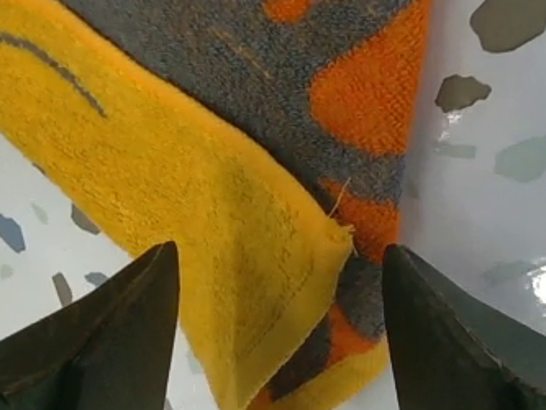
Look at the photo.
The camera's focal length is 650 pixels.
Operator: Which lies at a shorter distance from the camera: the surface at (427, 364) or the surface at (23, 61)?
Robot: surface at (427, 364)
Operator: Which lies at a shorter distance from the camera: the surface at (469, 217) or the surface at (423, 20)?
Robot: surface at (423, 20)
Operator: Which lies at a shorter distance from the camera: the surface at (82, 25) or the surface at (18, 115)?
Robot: surface at (82, 25)
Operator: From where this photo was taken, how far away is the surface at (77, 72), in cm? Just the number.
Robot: 18.3
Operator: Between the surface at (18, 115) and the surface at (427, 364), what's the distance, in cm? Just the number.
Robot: 15.4
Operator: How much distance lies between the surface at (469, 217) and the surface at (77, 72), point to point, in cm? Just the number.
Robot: 11.4
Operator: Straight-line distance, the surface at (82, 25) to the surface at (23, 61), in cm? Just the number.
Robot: 3.1
